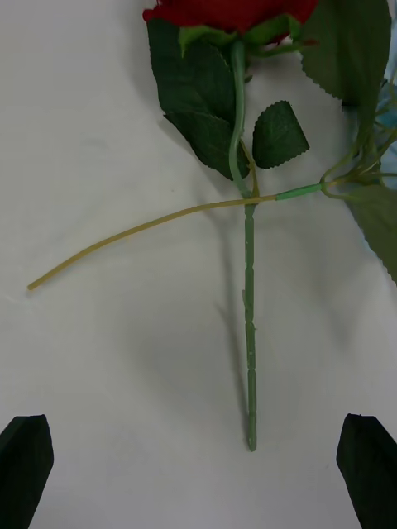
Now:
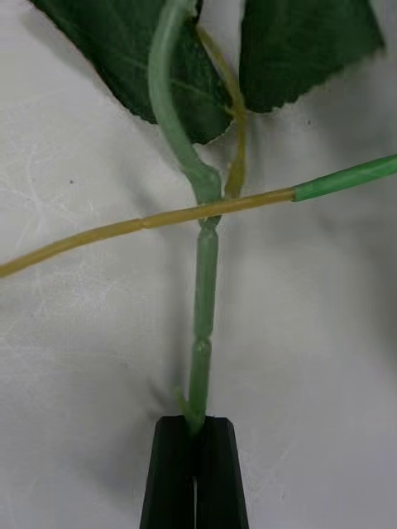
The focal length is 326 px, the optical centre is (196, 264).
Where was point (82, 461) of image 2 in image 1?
[164, 343]
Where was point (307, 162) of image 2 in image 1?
[275, 187]
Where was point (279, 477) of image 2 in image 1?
[266, 356]
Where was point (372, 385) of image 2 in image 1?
[310, 303]
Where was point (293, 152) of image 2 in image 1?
[269, 182]
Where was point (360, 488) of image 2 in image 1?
[307, 365]
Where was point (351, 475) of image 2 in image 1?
[302, 357]
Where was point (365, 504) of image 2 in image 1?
[310, 375]
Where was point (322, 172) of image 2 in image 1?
[282, 192]
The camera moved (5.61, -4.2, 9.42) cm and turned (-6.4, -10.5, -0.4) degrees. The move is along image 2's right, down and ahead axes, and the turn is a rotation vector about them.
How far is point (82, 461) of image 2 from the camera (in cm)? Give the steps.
In image 1: (164, 343)
Lens distortion: small
Without the rotation = (164, 343) rotated by (6.4, 10.5, 0.4) degrees = (224, 305)
Shift in y = 305 - 461 = -156 px
Pixels from centre = 305 - 264 = 41 px
Depth = (focal length * move down - pixels from centre * move ahead) / shift = (326 * (-4.2) - 41 * 9.42) / (-156) = (-1369.2 - 386.22) / (-156) = -1755.42 / (-156) = 11.3 cm
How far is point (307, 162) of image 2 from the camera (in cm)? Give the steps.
In image 1: (275, 187)
Lens distortion: small
Without the rotation = (275, 187) rotated by (6.4, 10.5, 0.4) degrees = (347, 141)
Shift in x = 347 - 307 = 40 px
Pixels from centre = 347 - 196 = 151 px
Depth = (focal length * move right - pixels from centre * move ahead) / shift = (326 * 5.61 - 151 * 9.42) / 40 = (1828.86 - 1422.42) / 40 = 406.44 / 40 = 10.2 cm
